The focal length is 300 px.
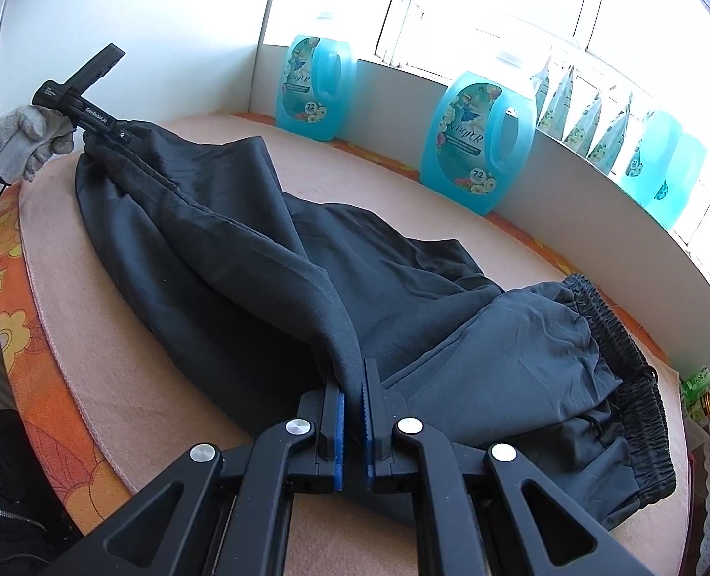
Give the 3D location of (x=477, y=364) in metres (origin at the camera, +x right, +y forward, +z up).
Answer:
(0.073, 0.166, -0.045)

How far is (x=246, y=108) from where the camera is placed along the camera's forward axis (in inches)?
25.18

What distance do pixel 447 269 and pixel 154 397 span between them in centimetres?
24.4

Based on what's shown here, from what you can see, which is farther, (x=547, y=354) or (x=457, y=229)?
(x=457, y=229)

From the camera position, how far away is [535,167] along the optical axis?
0.420m

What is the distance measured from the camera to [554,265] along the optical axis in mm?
414

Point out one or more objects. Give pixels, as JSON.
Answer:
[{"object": "pants", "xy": [296, 254]}, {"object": "waistband", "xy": [627, 373]}]

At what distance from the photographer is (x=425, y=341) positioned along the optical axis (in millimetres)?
194

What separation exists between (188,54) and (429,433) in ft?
2.346

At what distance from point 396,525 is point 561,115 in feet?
2.377

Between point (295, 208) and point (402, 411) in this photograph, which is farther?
point (295, 208)

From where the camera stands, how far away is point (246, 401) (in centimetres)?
14.4

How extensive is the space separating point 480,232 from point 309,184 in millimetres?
237

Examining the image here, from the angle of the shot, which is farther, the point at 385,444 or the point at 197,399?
the point at 197,399

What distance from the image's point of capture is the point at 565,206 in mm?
418

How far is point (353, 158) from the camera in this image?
1.551 ft

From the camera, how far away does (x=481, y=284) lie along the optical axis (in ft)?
0.811

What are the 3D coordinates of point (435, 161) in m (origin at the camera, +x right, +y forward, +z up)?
(0.129, 0.445, 0.203)
